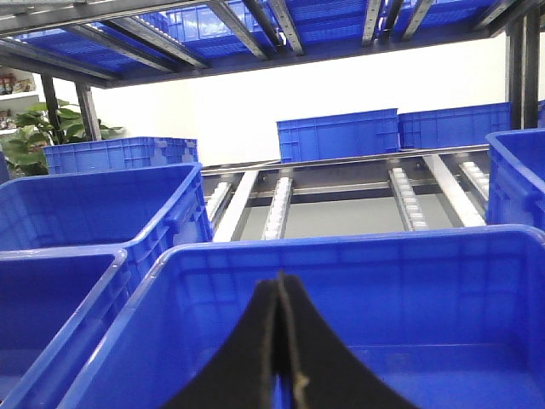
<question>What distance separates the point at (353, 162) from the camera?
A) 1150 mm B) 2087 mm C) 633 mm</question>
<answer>A)</answer>
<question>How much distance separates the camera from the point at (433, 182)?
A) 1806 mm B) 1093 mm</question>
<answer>B)</answer>
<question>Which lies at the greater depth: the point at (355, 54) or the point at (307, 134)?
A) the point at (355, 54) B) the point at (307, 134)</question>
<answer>A)</answer>
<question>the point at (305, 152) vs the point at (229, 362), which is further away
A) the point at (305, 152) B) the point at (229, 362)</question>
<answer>A)</answer>
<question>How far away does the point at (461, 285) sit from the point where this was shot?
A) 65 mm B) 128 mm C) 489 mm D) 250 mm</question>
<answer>C)</answer>
